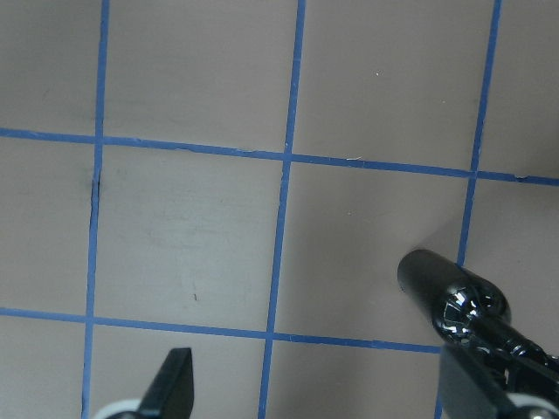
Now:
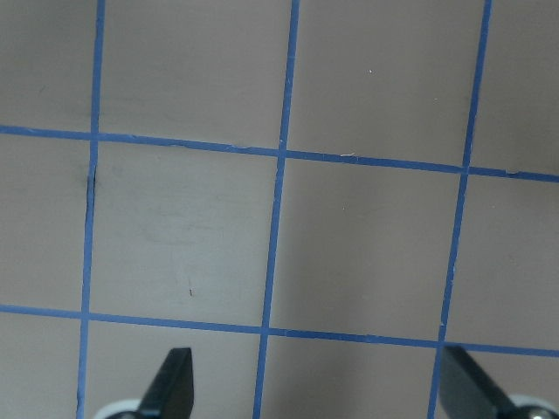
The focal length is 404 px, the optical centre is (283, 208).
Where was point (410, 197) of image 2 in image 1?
[417, 202]
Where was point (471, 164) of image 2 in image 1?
[479, 168]
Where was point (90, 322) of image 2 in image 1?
[95, 326]
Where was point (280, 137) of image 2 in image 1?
[286, 140]
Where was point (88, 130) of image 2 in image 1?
[93, 134]
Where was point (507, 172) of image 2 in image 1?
[516, 176]
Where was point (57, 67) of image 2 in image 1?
[61, 70]
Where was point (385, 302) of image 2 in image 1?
[391, 307]
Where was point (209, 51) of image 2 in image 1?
[214, 54]
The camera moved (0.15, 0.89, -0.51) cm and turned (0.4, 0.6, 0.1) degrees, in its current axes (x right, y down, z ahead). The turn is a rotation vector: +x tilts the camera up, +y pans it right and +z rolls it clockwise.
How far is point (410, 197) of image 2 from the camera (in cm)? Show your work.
Match in image 1: (417, 202)
Lens distortion: small
Corrected for the turn = (417, 202) rotated by (-0.4, -0.6, -0.1) degrees = (412, 205)
Disparity in y = 205 - 197 = 8 px, too small to triangulate
Depth by eye ≈ 53.0 cm
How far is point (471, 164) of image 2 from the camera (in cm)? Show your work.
Match in image 1: (479, 168)
Lens distortion: small
Corrected for the turn = (479, 168) rotated by (-0.4, -0.6, -0.1) degrees = (474, 171)
Disparity in y = 171 - 164 = 7 px, too small to triangulate
Depth by eye ≈ 52.7 cm
